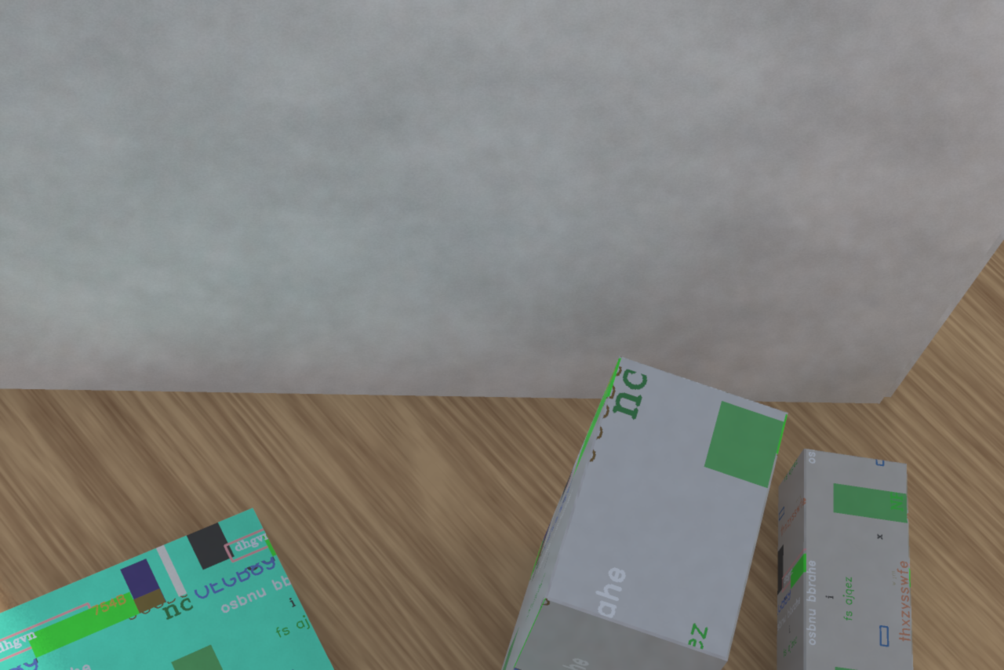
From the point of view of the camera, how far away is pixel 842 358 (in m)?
0.797

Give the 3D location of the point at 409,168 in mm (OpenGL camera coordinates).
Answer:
(-34, 61, -649)

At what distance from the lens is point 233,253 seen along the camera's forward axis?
69.2 cm

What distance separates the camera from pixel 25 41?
1.884 feet

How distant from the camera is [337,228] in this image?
681mm

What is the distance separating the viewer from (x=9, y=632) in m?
0.706

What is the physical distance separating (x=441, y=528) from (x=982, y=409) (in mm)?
272

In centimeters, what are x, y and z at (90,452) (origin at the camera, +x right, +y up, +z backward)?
(-17.9, -5.1, -76.8)

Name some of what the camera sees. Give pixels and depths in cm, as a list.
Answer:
- box (651, 530): 59.4 cm

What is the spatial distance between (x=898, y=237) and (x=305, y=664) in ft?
0.972

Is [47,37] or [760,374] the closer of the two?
[47,37]

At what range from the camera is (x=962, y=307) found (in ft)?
2.868

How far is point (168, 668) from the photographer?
70.8 cm

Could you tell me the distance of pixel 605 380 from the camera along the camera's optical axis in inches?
31.60

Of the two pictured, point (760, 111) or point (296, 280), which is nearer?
point (760, 111)

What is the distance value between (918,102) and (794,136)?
0.045 meters

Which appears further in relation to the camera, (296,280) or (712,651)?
(296,280)

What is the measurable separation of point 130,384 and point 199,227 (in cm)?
13.3
